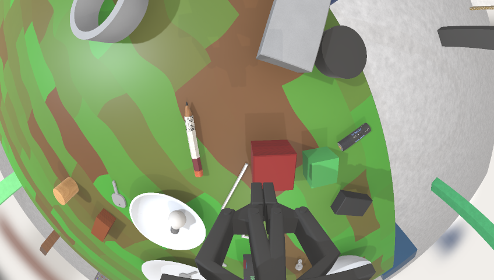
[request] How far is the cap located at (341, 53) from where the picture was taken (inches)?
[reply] about 6.1 inches
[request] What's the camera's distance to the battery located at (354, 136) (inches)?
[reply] about 8.1 inches
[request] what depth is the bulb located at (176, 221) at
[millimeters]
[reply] about 221 millimeters
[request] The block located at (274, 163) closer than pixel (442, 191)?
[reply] yes
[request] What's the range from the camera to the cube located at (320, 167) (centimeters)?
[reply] about 19.3 centimeters
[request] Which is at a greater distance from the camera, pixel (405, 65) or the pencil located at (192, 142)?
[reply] pixel (405, 65)
